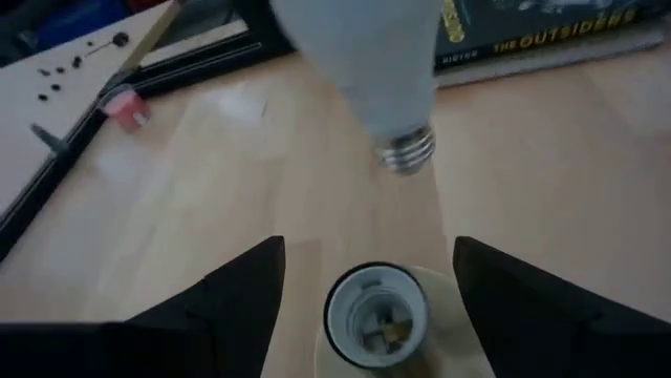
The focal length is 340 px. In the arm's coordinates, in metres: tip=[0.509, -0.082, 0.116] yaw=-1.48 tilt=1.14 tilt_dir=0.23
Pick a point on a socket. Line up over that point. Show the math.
Socket: at (374, 315)
Where the gripper would land: (389, 296)
Error right in the picture ≈ -0.008 m
Error up in the picture ≈ -0.003 m
Picture right, in the arm's axes = (cos(yaw), sin(yaw)) = (cos(-1.48), sin(-1.48)) = (0.091, -0.996)
Picture up, in the arm's axes = (-sin(yaw), cos(yaw)) = (0.996, 0.091)
Move = error right * picture right + error up * picture up = -0.008 * (0.091, -0.996) + (-0.003) * (0.996, 0.091) = (-0.004, 0.008) m
Goal = tip + move = (0.509, -0.082) + (-0.004, 0.008) = (0.505, -0.074) m
Length of the move = sqrt((-0.004)^2 + 0.008^2) = 0.009 m
Already lined up (within 0.02 m)? 0.009 < 0.02, so yes
